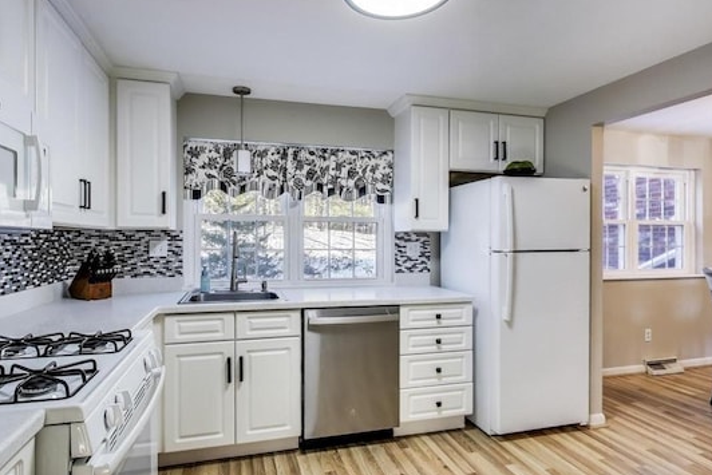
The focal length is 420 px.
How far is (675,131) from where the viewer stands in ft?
13.4

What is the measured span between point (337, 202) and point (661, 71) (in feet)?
7.00

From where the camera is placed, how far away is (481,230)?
280 centimetres

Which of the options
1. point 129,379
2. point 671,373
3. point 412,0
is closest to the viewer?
point 129,379

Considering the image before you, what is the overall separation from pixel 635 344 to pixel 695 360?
2.47ft

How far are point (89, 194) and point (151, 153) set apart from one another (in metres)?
0.52

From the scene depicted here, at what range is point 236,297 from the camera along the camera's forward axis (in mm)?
2759

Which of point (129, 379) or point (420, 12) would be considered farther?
point (420, 12)

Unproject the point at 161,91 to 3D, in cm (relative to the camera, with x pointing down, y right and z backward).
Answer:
(-88, -118, -253)

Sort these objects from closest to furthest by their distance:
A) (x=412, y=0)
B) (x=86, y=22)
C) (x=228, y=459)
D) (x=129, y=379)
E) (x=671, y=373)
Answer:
(x=129, y=379) < (x=412, y=0) < (x=86, y=22) < (x=228, y=459) < (x=671, y=373)

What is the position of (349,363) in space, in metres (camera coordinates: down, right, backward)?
(0.75, -0.04, -2.48)

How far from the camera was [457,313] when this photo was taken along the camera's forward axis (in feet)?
9.04

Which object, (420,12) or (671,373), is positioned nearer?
(420,12)

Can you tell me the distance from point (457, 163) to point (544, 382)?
1592 millimetres

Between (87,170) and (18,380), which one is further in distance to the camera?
(87,170)

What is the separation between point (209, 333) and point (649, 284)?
4024 mm

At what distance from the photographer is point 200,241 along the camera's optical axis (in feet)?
9.71

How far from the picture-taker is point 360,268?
3316mm

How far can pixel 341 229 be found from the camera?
3.28 metres

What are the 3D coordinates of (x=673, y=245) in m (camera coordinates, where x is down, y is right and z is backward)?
(0.09, 3.19, -4.35)

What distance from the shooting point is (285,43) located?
7.19 ft

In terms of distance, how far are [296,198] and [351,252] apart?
2.00ft

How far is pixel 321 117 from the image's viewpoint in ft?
10.3
